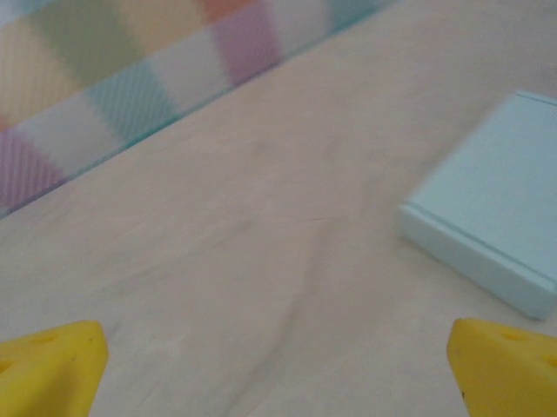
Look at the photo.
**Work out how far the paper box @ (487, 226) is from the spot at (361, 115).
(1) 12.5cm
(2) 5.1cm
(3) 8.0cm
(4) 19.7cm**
4

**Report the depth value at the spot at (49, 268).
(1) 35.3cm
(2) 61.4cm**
1

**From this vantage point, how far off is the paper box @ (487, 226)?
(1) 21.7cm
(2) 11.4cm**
1

